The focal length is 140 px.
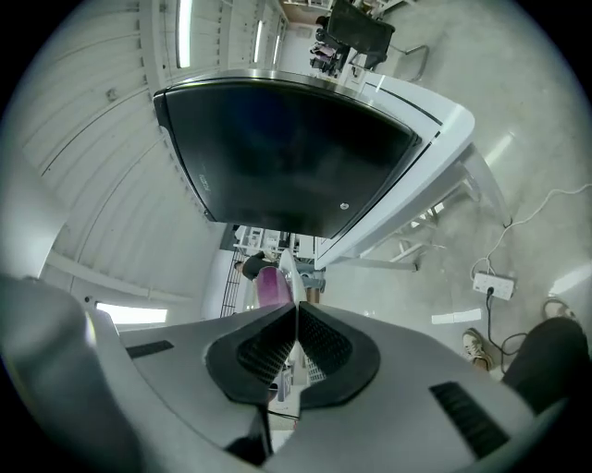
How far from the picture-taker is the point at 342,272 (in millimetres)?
1958

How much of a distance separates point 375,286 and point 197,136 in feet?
5.176

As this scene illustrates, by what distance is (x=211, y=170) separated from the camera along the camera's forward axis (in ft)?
0.830

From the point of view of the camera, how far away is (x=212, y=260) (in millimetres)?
3775

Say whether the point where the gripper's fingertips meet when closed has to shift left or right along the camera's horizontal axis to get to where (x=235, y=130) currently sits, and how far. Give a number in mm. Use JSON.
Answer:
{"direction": "left", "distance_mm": 97}

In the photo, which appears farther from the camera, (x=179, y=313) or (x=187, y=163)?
(x=179, y=313)

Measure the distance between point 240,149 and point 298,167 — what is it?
11.3cm

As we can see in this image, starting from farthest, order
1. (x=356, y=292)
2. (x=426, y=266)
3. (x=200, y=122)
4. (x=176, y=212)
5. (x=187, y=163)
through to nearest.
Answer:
1. (x=176, y=212)
2. (x=356, y=292)
3. (x=426, y=266)
4. (x=187, y=163)
5. (x=200, y=122)

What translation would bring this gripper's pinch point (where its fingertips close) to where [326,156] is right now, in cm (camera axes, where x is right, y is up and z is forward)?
(5.6, 19.4, 12.0)

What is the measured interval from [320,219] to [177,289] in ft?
10.602

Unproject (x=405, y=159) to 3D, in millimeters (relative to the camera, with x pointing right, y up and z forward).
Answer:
(206, 147, 210)

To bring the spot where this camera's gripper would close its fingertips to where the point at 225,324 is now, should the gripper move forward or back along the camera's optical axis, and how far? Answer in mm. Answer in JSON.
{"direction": "back", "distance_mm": 41}

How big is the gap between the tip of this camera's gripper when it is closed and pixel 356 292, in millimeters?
1702

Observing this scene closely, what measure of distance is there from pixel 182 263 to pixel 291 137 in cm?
327.9

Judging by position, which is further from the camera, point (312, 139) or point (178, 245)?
point (178, 245)

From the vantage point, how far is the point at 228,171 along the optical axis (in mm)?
258

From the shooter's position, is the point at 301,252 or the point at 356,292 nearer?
the point at 301,252

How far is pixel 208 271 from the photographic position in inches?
141.12

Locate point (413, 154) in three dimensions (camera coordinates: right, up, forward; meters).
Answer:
(0.221, 0.156, 0.202)

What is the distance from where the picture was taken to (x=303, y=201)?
0.337 metres

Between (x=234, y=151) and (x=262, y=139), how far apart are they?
0.195 feet

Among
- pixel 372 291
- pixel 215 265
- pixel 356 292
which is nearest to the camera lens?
pixel 372 291

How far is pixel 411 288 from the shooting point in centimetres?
83.8

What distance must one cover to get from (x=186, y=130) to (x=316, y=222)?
379 mm

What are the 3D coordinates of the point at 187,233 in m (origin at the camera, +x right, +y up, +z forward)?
(-2.292, 0.042, 2.430)

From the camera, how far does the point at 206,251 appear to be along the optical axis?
3.377 metres

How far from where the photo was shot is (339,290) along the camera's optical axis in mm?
1937
